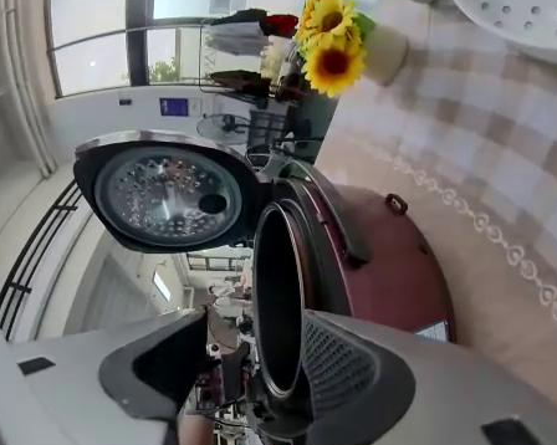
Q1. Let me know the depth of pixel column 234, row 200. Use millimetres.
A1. Close to 286mm.

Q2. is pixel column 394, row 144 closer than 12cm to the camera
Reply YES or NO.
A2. NO

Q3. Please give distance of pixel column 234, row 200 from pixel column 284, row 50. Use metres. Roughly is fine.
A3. Roughly 3.05m in a straight line.

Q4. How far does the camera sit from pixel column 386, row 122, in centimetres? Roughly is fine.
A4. About 27cm from the camera.

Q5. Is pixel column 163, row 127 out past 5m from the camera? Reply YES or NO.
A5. NO

